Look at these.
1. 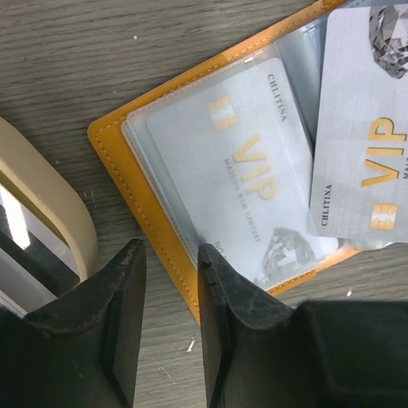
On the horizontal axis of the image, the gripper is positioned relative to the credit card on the left.
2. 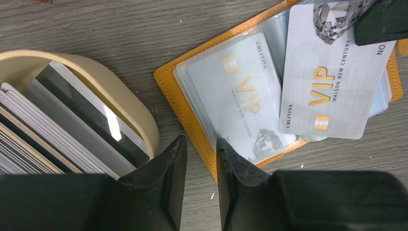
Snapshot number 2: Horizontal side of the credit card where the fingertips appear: left
